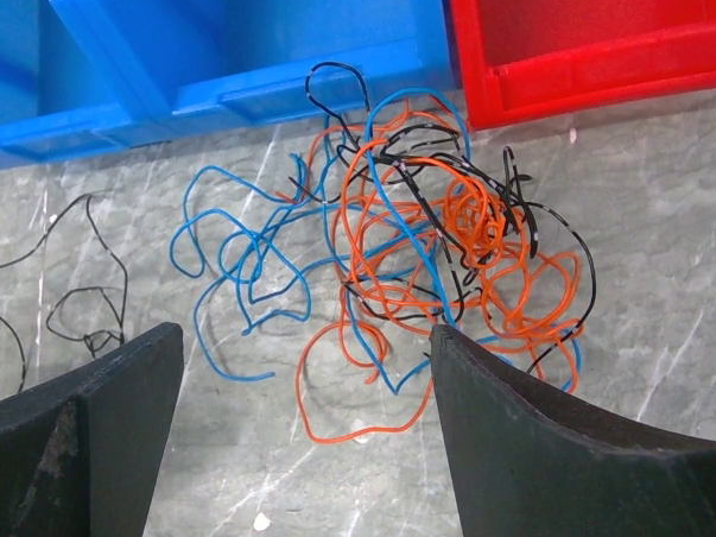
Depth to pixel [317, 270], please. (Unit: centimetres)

I'd estimate 29.0 centimetres.

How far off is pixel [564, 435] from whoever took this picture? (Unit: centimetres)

7.0 centimetres from the camera.

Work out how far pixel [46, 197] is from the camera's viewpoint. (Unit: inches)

13.7 inches or so.

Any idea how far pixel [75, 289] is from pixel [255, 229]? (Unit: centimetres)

The distance is about 13.9 centimetres.

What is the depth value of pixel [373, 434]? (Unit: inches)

10.8 inches, roughly.

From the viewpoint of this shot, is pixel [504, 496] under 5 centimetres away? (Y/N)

N.

